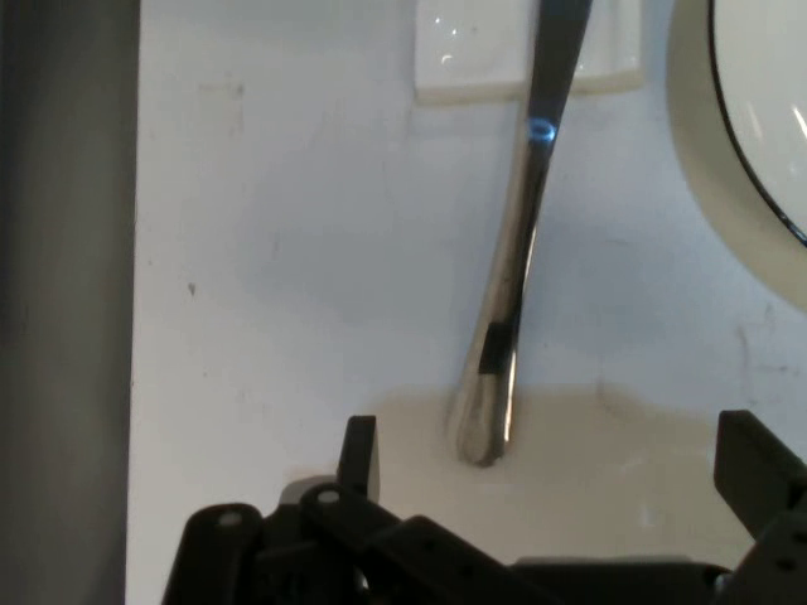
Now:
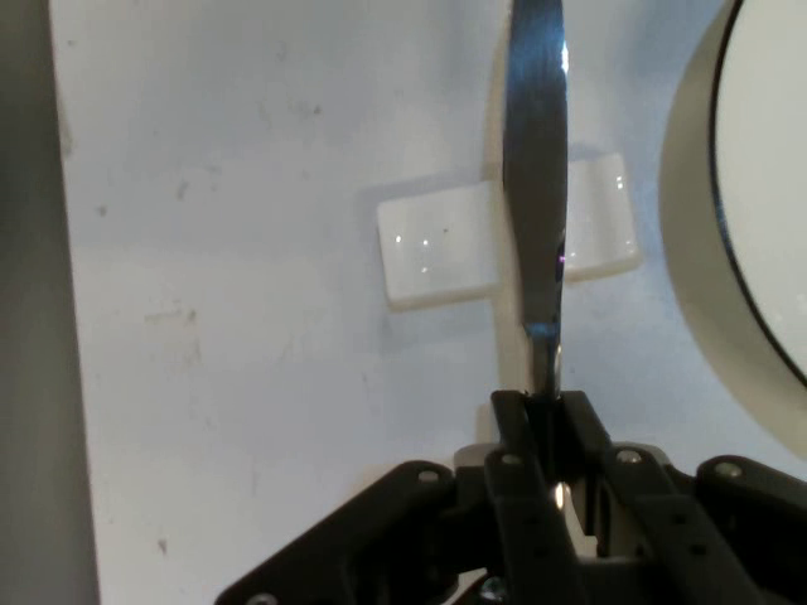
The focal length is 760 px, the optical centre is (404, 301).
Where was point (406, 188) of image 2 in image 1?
out of view
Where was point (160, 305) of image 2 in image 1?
[214, 77]
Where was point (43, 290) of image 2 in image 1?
[111, 58]
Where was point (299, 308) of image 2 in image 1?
[335, 94]
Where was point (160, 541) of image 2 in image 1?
[191, 282]
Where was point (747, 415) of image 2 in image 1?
[709, 229]
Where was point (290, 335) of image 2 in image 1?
[324, 118]
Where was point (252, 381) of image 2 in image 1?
[286, 155]
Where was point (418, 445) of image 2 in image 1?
[420, 227]
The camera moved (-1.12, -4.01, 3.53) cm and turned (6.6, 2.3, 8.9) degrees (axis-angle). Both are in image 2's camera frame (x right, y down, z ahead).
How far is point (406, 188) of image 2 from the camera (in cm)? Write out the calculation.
In image 1: out of view, so can't triangulate
Estimated depth ≈ 24.3 cm
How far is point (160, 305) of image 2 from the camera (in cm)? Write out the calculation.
In image 1: (214, 77)
Lens distortion: small
Without the rotation = (214, 77) rotated by (-6.6, -2.3, -8.9) degrees = (161, 201)
Parallax in y = 201 - 305 = -104 px
Pixels from centre = 201 - 301 = -100 px
Depth = (focal length · move down - pixels from centre · move ahead) / parallax = (760 · (-4.01) - (-100) · 3.53) / (-104) = (-3047.6 - (-353)) / (-104) = -2694.6 / (-104) = 25.9 cm
